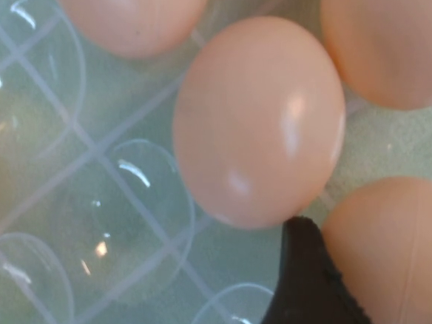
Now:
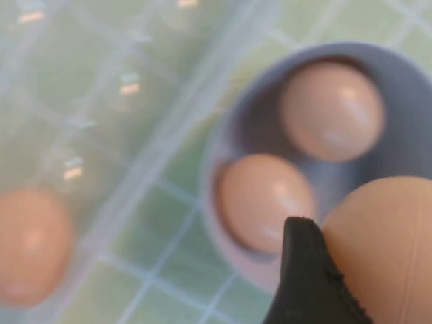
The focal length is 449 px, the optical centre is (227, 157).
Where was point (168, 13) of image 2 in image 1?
out of view
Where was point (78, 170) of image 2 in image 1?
out of view
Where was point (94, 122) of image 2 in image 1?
out of view
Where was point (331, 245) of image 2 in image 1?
on the gripper
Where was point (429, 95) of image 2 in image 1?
out of view
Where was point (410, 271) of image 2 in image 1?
moved
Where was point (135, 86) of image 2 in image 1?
out of view
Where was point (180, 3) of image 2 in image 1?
out of view
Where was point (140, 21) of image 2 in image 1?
out of view
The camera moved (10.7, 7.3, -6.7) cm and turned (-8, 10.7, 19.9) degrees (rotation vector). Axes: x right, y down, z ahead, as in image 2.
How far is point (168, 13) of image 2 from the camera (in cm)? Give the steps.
Same point in image 1: out of view, so can't triangulate
Estimated depth ~ 22.5 cm
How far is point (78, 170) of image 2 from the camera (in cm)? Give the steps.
Same point in image 1: out of view, so can't triangulate
Estimated depth ~ 23.2 cm
